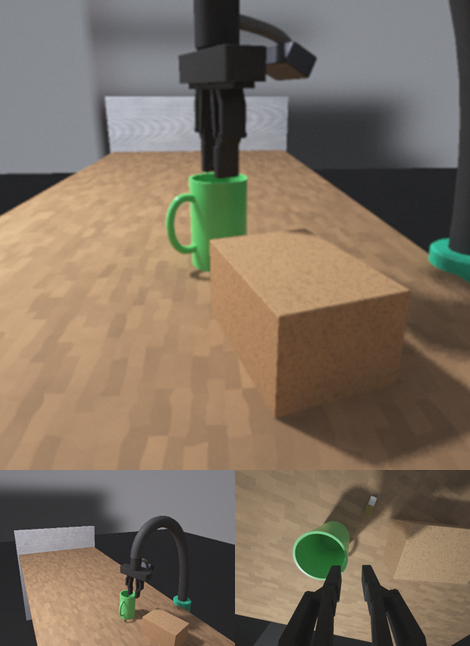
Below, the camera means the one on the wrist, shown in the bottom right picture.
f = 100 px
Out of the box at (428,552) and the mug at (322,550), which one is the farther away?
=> The mug
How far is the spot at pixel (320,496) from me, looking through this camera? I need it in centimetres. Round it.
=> Around 19cm
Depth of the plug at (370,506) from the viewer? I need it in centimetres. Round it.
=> Around 19cm
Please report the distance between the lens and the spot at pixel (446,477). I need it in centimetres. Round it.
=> Around 18cm
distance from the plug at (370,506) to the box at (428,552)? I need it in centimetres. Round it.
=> Around 13cm
